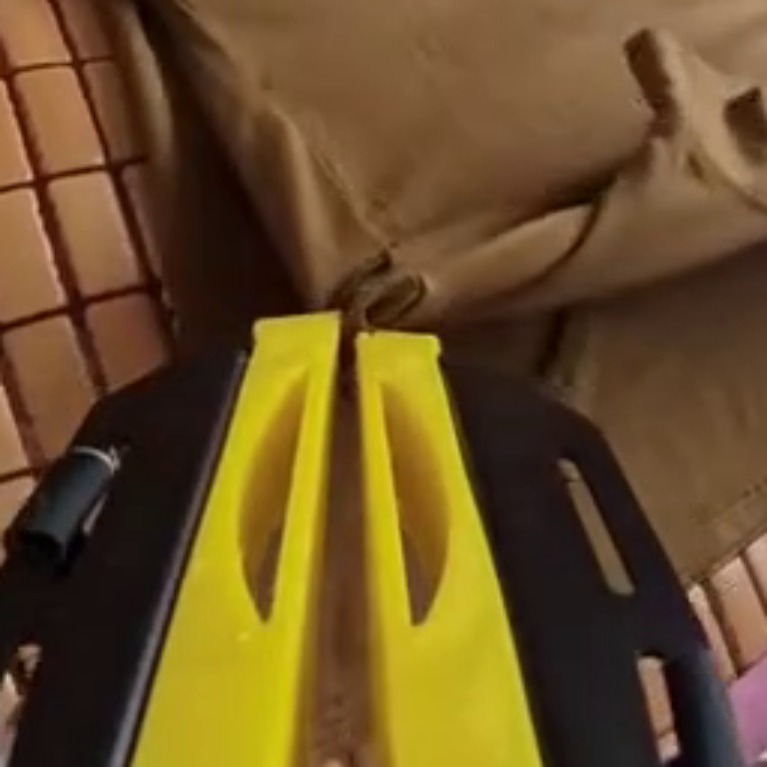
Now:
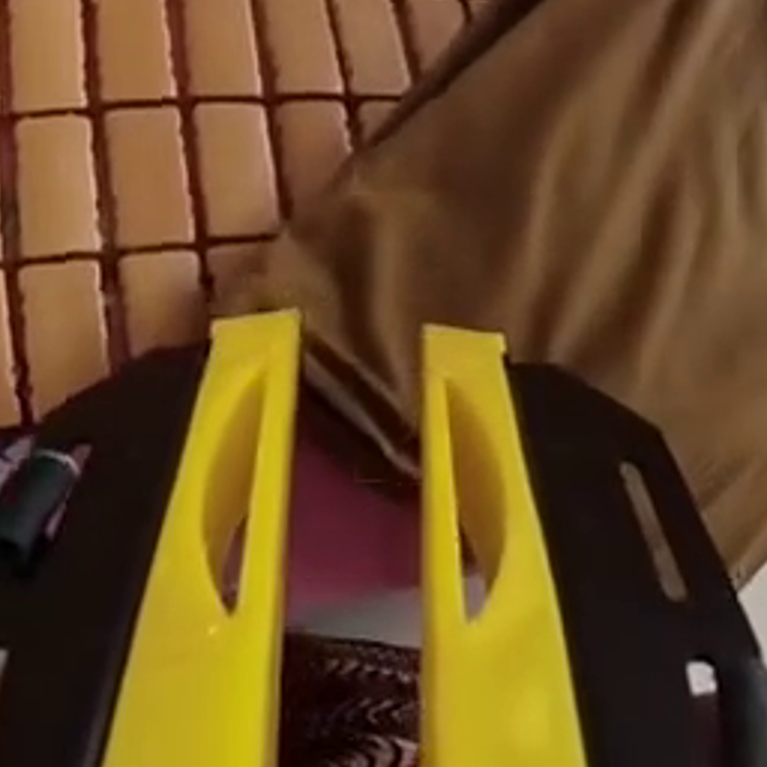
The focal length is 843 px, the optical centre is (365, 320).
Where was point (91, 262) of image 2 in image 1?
hidden
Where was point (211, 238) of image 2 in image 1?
hidden
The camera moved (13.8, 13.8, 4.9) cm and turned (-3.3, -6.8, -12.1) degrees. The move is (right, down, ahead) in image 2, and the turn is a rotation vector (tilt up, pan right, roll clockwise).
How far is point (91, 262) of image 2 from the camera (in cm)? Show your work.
Match in image 1: hidden, so can't triangulate
Estimated depth ≈ 21.7 cm
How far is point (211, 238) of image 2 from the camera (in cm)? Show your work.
Match in image 1: hidden, so can't triangulate
Estimated depth ≈ 22.9 cm
